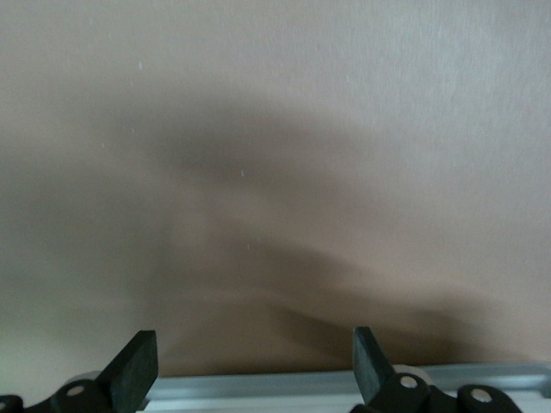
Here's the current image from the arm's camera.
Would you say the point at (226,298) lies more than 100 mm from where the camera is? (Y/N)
Y.
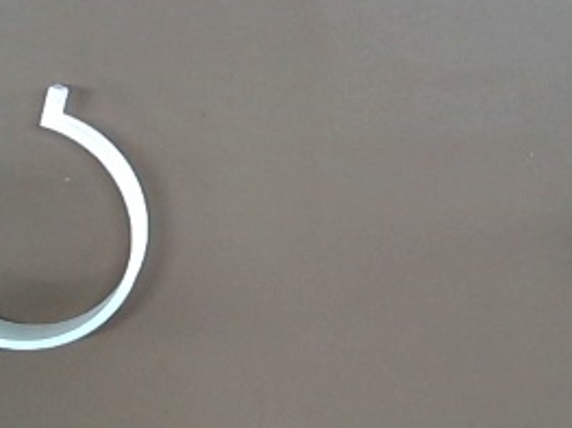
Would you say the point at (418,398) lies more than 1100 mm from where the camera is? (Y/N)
N.
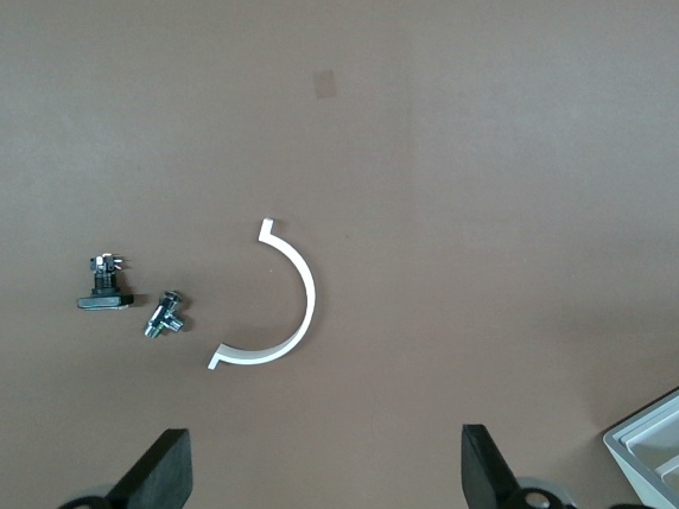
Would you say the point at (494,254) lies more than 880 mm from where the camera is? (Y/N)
N.
